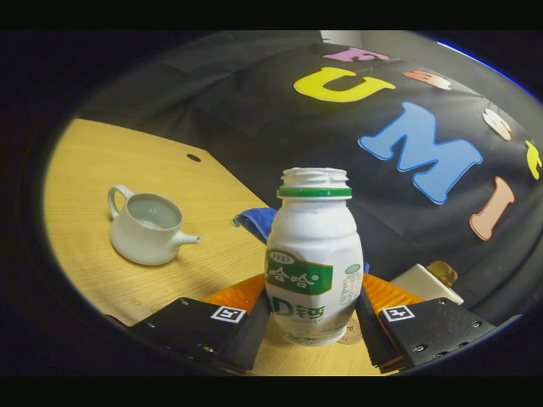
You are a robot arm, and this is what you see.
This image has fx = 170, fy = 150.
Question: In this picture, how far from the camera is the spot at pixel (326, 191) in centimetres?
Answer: It's about 8 cm away.

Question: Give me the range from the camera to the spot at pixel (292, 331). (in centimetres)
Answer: 9 cm, roughly.

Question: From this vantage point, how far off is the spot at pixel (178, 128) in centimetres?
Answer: Roughly 62 cm.

